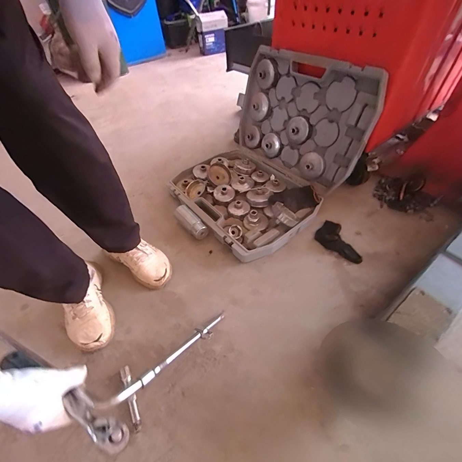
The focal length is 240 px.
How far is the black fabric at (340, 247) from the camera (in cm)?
72.1
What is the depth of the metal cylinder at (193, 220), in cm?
79.1
